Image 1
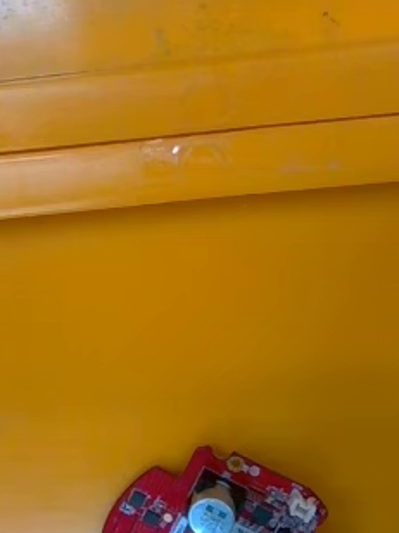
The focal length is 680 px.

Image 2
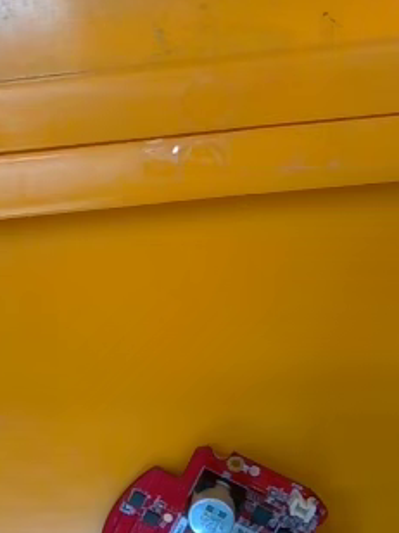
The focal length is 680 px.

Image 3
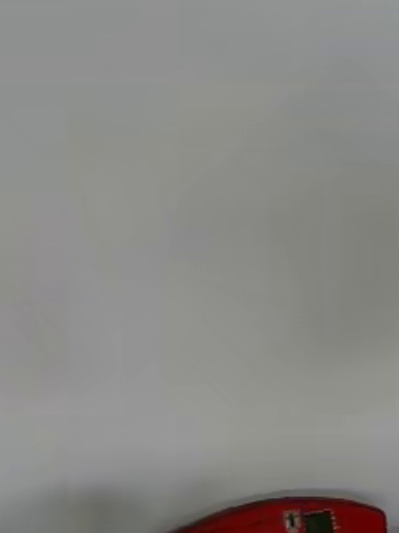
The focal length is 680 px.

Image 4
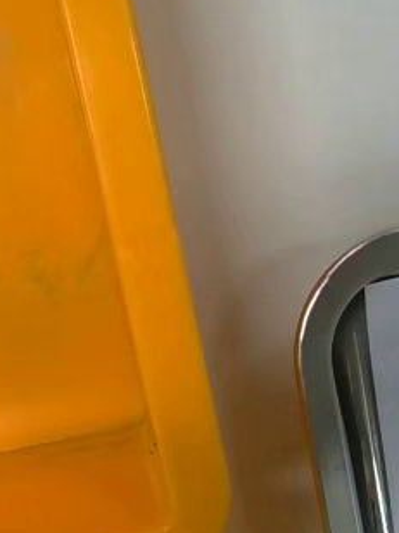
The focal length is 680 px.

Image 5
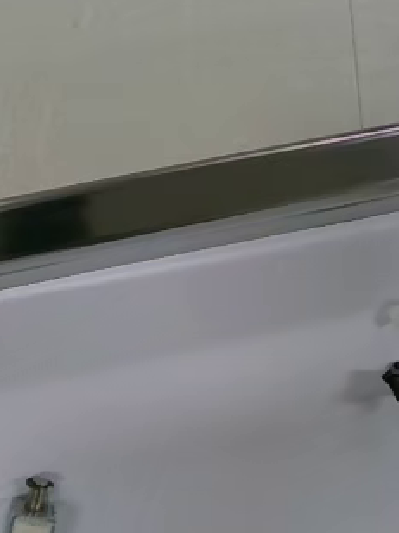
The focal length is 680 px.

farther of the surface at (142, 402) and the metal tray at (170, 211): The surface at (142, 402)
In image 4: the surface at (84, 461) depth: 22.7 centimeters
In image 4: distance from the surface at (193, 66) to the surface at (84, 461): 13.8 centimeters
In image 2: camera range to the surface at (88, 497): 24.8 centimeters
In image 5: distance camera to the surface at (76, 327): 16.3 centimeters
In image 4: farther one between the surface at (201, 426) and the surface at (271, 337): The surface at (271, 337)
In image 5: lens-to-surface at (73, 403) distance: 16.7 centimeters
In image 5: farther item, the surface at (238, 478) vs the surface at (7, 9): The surface at (238, 478)
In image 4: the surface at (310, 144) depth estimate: 23.6 centimeters
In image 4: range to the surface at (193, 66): 22.8 centimeters
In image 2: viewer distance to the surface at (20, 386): 23.7 centimeters
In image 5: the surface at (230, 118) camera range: 16.7 centimeters
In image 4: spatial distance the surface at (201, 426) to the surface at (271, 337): 7.5 centimeters
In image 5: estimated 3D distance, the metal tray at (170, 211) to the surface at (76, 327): 4.5 centimeters
